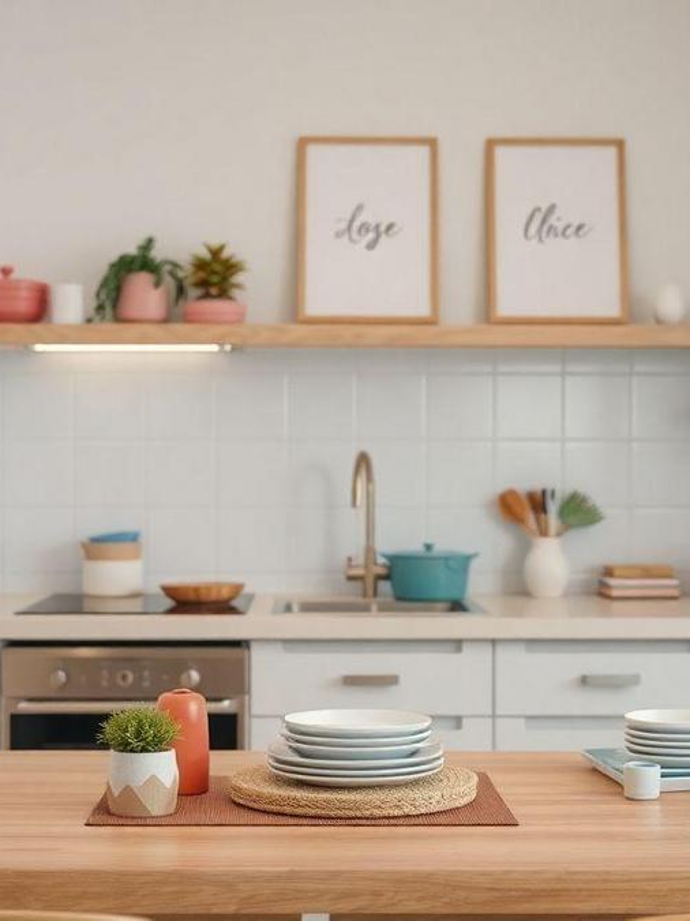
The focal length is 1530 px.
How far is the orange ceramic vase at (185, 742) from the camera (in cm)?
215.0
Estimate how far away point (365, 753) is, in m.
2.10
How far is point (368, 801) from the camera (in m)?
2.05
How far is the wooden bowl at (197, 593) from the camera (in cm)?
400.0
